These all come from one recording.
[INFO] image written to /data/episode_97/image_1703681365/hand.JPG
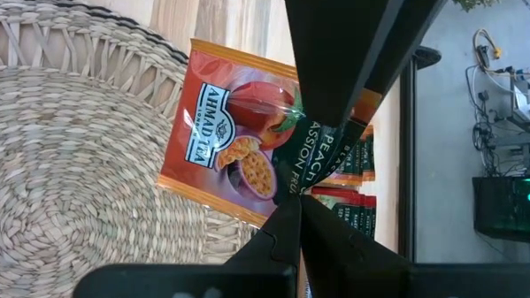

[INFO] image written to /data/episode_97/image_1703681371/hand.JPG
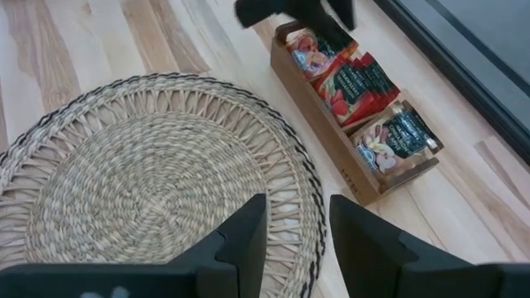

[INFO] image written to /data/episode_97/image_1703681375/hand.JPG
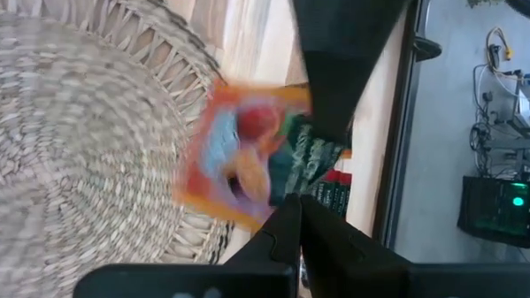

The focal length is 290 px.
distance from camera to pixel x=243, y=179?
It's roughly 11.5 centimeters from the lens.
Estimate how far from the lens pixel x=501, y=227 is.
Close to 214.3 centimeters.
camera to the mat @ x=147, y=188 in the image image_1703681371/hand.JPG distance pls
It's about 32.2 centimeters away.
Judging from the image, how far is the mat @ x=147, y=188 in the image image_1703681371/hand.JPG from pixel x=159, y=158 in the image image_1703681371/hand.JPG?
It comes to 3.9 centimeters.
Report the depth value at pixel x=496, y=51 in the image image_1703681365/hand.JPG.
Around 263.6 centimeters.
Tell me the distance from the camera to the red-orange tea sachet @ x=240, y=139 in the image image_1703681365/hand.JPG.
Its depth is about 10.4 centimeters.
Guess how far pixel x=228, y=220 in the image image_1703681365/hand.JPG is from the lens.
Around 30.0 centimeters.
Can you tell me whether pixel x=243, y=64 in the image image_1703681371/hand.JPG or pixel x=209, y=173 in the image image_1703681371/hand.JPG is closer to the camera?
Should be pixel x=209, y=173 in the image image_1703681371/hand.JPG.
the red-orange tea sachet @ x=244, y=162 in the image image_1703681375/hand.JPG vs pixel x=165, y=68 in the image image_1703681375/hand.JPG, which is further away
Pixel x=165, y=68 in the image image_1703681375/hand.JPG, I'd say.
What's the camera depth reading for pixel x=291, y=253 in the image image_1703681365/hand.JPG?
It's roughly 6.2 centimeters from the lens.
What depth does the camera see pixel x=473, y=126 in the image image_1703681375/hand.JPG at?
That's 248.2 centimeters.
